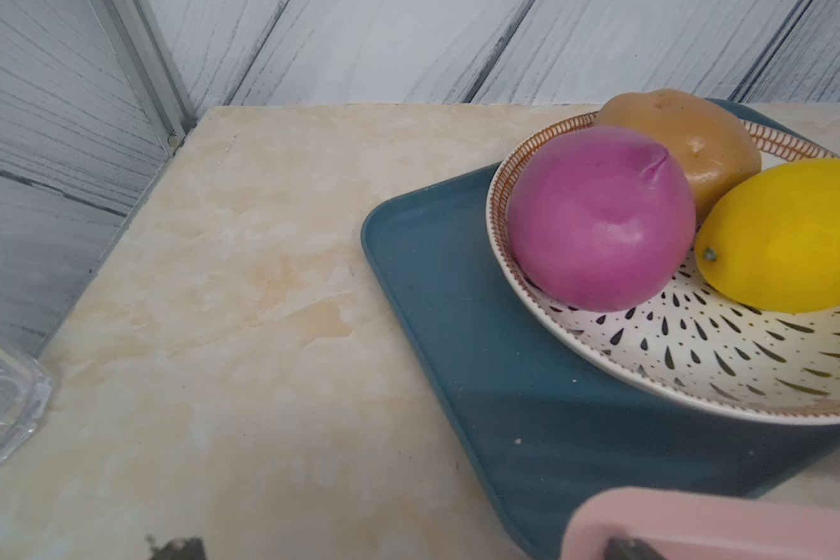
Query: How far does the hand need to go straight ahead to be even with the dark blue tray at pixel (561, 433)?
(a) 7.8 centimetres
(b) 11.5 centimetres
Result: (a)
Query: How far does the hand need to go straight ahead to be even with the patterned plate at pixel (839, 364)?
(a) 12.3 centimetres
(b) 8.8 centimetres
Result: (b)
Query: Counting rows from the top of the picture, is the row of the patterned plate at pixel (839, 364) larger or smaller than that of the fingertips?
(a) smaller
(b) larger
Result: (a)
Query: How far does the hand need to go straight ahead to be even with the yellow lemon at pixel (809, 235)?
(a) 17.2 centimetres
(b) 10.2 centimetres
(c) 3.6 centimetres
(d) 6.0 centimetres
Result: (b)
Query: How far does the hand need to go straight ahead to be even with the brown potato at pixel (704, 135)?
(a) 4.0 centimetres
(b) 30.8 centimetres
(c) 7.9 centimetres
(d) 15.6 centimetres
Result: (d)
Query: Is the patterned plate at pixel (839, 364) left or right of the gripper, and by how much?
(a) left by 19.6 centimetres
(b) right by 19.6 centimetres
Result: (b)
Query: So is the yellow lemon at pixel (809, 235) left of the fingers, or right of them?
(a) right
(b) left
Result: (a)
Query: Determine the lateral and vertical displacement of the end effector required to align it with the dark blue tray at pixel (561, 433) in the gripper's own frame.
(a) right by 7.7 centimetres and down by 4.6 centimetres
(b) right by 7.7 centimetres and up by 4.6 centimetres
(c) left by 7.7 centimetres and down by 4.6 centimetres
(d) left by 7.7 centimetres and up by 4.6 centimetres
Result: (a)
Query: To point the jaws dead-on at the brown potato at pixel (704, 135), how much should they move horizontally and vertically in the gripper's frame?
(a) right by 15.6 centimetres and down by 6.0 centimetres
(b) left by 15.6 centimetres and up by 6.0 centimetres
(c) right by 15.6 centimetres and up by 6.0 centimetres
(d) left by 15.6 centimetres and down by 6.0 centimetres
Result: (c)
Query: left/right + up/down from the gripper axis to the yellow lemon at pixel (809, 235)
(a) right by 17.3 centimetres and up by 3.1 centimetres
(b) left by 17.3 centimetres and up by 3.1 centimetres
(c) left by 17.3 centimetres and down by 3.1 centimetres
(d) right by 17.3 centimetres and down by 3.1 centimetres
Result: (a)
